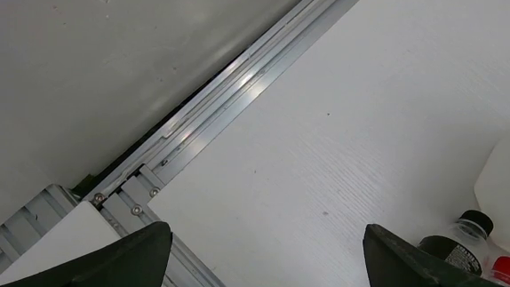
What's the depth to the dark bottle at 460,245 (meters)? Digits only. Answer: 0.325
Operator check: the dark bottle at 460,245 left or right of TCP? Answer: right
